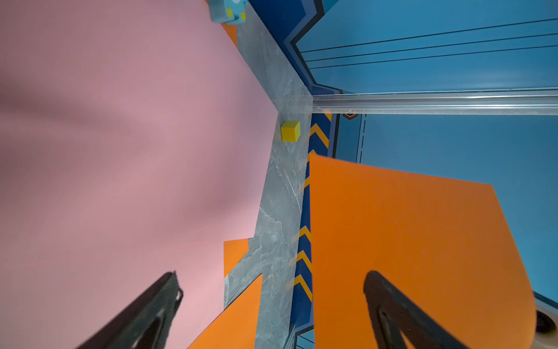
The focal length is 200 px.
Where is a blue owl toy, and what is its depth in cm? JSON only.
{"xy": [233, 12], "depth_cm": 18.9}
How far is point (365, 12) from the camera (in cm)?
27.1
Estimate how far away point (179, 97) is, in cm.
16.6
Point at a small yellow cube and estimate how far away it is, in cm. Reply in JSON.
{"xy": [291, 126], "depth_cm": 37.0}
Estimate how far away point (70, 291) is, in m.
0.114
